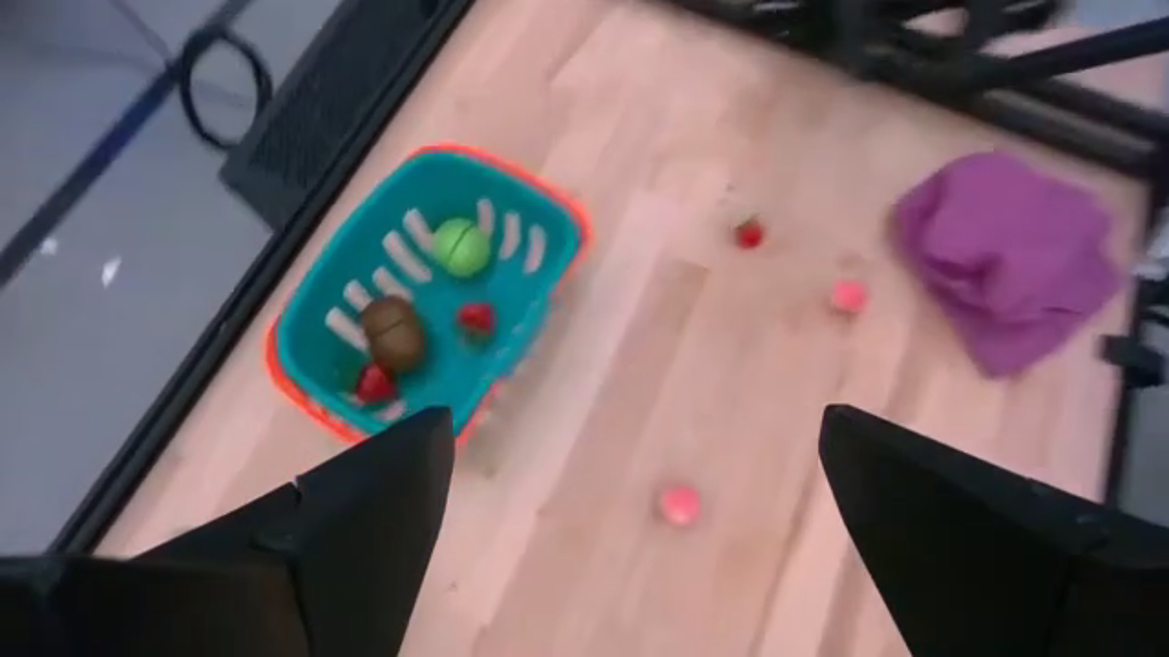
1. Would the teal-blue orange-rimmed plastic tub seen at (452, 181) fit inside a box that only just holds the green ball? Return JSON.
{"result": "no"}
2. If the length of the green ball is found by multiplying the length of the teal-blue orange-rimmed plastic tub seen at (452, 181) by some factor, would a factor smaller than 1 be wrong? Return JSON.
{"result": "no"}
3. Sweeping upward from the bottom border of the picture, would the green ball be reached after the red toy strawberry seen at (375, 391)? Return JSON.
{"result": "yes"}
